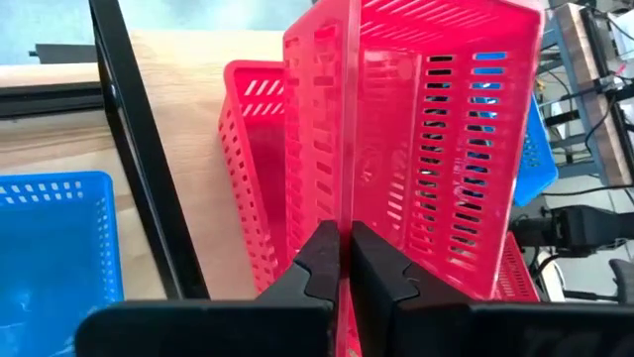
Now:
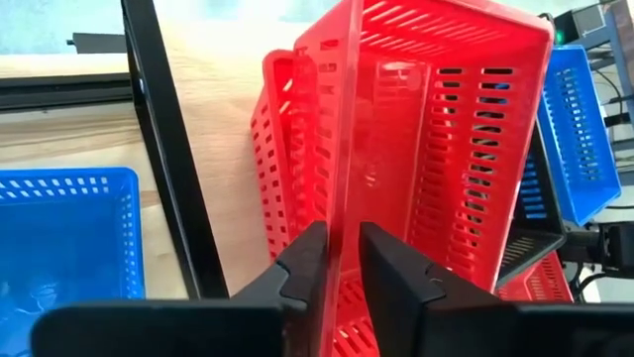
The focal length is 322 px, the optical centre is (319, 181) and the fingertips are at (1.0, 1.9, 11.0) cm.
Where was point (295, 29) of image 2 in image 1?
[258, 37]
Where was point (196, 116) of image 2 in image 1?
[167, 118]
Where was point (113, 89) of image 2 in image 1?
[83, 98]
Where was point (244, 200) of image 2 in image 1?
[216, 195]
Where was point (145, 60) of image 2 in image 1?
[116, 68]
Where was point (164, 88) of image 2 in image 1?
[136, 92]
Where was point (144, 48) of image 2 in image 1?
[115, 56]
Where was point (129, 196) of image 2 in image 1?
[103, 199]
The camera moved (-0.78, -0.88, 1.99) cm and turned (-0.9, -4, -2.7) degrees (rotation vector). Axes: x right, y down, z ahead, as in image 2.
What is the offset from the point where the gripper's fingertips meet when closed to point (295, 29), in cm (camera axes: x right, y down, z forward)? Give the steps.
Same point in image 1: (258, 37)
Lens distortion: small
With the camera's turn undone = (258, 37) rotated by (0.9, 4, 2.7) degrees = (288, 30)
Parallax in x = 288 − 295 = -7 px, too small to triangulate
Depth by eye ≈ 21.1 cm
Right of the camera = (x − centre x) × depth ÷ focal length = (295 − 319) × 21.1 ÷ 322 = -1.6 cm
Down from the camera = (y − centre y) × depth ÷ focal length = (29 − 181) × 21.1 ÷ 322 = -10.0 cm
Offset = (right, down, depth) − fingertips = (-1.6, -10.0, 21.1) − (1.0, 1.9, 11.0) = (-2.6, -11.9, 10.1) cm
Between the fingers? no
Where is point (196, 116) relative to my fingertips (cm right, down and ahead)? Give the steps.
Same point in image 1: (167, 118)
Lens distortion: small
With the camera's turn undone = (167, 118) rotated by (0.9, 4, 2.7) degrees = (196, 108)
Parallax in y = 108 − 116 = -8 px, too small to triangulate
Depth by eye ≈ 17.1 cm
Right of the camera = (x − centre x) × depth ÷ focal length = (196 − 319) × 17.1 ÷ 322 = -6.5 cm
Down from the camera = (y − centre y) × depth ÷ focal length = (116 − 181) × 17.1 ÷ 322 = -3.5 cm
Offset = (right, down, depth) − fingertips = (-6.5, -3.5, 17.1) − (1.0, 1.9, 11.0) = (-7.5, -5.4, 6.1) cm
Between the fingers? no
